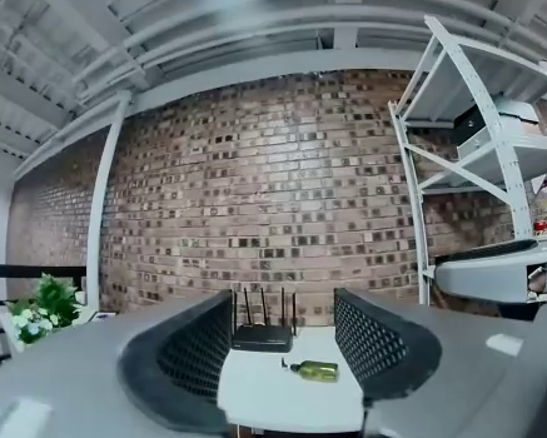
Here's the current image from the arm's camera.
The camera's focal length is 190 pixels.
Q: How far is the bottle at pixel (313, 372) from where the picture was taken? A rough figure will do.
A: Somewhere near 49 centimeters.
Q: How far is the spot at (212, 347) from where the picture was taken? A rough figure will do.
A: Somewhere near 8 centimeters.
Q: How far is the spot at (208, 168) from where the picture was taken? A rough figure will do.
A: Somewhere near 114 centimeters.
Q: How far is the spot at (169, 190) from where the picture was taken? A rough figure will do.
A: Somewhere near 118 centimeters.
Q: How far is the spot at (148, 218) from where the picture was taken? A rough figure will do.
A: Somewhere near 119 centimeters.
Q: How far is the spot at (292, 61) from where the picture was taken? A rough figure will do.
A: Somewhere near 112 centimeters.
